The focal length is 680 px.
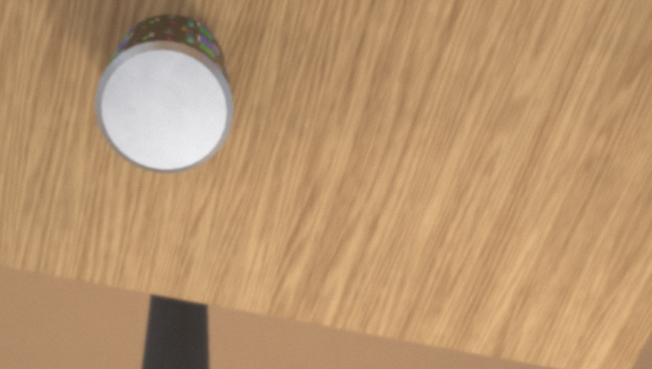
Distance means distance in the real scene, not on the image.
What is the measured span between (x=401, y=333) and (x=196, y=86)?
313 millimetres

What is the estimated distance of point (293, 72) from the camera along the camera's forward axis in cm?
48.3

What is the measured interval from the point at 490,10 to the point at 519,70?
0.051 metres

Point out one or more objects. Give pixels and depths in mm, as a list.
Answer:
- can (165, 95): 363 mm

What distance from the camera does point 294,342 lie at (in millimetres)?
1686

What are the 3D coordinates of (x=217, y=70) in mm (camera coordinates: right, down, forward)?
(-58, -61, 366)

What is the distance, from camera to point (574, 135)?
54.0 cm

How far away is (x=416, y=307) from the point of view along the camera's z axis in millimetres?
574

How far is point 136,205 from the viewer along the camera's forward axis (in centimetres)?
49.8

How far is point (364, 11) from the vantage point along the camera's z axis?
47.6 centimetres

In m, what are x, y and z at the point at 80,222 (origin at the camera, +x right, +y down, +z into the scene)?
(-0.181, 0.028, 0.496)

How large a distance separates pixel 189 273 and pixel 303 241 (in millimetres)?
92

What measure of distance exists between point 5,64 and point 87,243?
13.9cm

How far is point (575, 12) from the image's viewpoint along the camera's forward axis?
50.3cm

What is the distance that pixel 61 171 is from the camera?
0.479 meters
